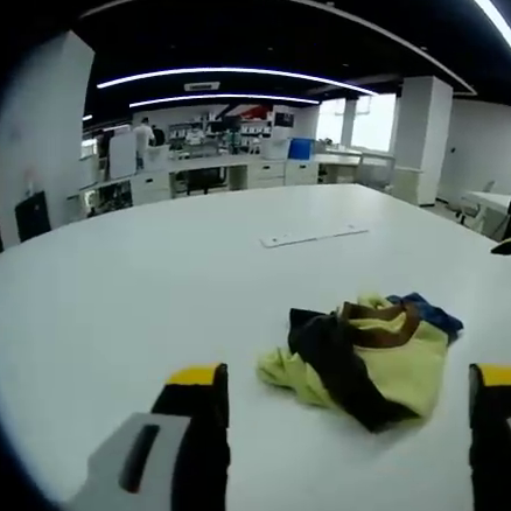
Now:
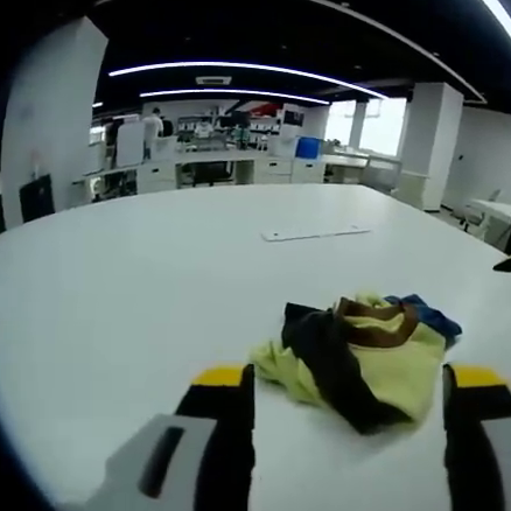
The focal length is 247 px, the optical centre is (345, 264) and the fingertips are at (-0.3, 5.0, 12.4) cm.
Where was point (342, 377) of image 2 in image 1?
[348, 378]
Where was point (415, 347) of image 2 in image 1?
[418, 344]
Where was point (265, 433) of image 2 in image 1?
[273, 436]
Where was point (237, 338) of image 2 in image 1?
[240, 344]
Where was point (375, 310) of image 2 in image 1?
[377, 311]
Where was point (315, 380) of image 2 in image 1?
[324, 383]
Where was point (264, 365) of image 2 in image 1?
[272, 371]
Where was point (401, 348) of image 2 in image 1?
[404, 347]
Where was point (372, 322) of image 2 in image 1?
[376, 323]
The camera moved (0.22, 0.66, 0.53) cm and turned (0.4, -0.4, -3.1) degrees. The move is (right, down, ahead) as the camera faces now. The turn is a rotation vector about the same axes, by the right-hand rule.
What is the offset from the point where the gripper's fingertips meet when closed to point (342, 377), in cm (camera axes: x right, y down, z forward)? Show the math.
Same point in image 1: (348, 378)
Lens distortion: small
Corrected for the turn = (348, 378) rotated by (-0.4, 0.4, 3.1) degrees = (343, 380)
Shift in y = 380 − 377 = 3 px, too small to triangulate
Depth ≈ 20.4 cm
Right of the camera ≈ -0.3 cm
Down from the camera ≈ 10.1 cm
Offset = (right, down, depth) − fingertips = (-0.3, 10.1, 20.4) − (-0.3, 5.0, 12.4) = (0.0, 5.1, 8.0) cm
Between the fingers? no
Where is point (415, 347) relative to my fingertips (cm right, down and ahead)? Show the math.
Same point in image 1: (418, 344)
Lens distortion: small
Corrected for the turn = (418, 344) rotated by (-0.4, 0.4, 3.1) degrees = (416, 350)
Shift in y = 350 − 347 = 3 px, too small to triangulate
Depth ≈ 27.1 cm
Right of the camera ≈ 8.3 cm
Down from the camera ≈ 9.8 cm
Offset = (right, down, depth) − fingertips = (8.3, 9.8, 27.1) − (-0.3, 5.0, 12.4) = (8.6, 4.8, 14.7) cm
Between the fingers? no
